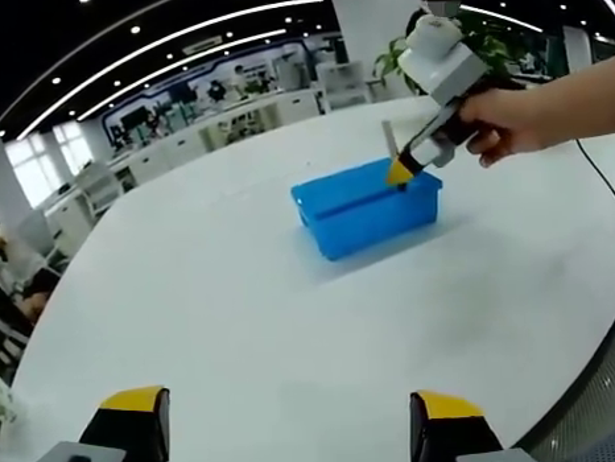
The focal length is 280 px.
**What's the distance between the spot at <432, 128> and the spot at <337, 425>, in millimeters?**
Roughly 260 millimeters in a straight line.

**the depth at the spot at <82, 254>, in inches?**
About 22.6 inches from the camera.

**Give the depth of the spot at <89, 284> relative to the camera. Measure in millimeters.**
The spot at <89, 284> sits about 419 millimeters away.

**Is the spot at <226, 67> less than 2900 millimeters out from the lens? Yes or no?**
no

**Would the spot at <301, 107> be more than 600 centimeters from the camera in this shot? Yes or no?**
no

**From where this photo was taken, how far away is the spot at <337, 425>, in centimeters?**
15.9 centimeters, roughly.

